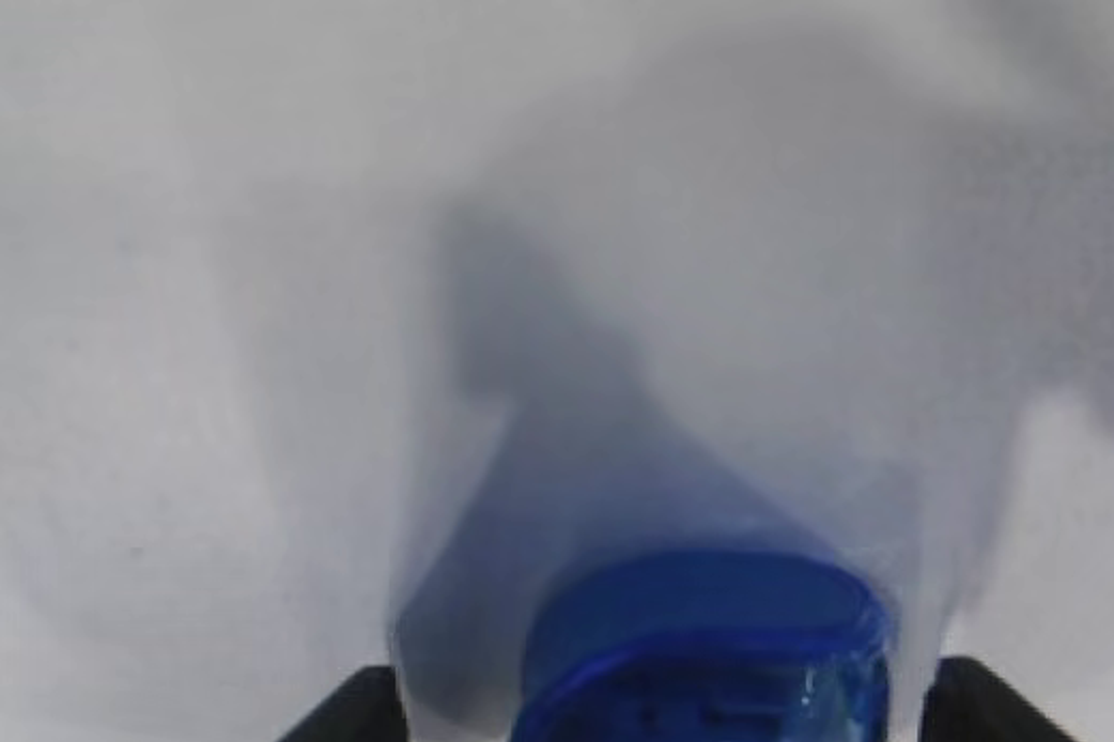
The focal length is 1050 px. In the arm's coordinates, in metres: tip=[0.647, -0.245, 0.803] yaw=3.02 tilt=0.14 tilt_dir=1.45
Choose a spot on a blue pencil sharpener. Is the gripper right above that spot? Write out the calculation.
Blue pencil sharpener: pixel (698, 738)
Spot straight below the gripper: (656, 692)
Gap right in the picture ≈ 0.004 m
Gap up in the picture ≈ 0.007 m (as if seen from straight overhead; perspective puts the point's pixel below the landing spot)
Picture right, in the arm's axes = (cos(yaw), sin(yaw)) = (cos(3.02), sin(3.02)) = (-0.993, 0.121)
Picture up, in the arm's axes = (-sin(yaw), cos(yaw)) = (-0.121, -0.993)
Move = gap right * picture right + gap up * picture up = 0.004 * (-0.993, 0.121) + 0.007 * (-0.121, -0.993) = (-0.005, -0.006) m
New position = tip + move = (0.647, -0.245) + (-0.005, -0.006) = (0.642, -0.251) m
Distance to move = sqrt((-0.005)^2 + (-0.006)^2) = 0.008 m
Lined up (within 0.02 m)? 0.008 < 0.02, so yes
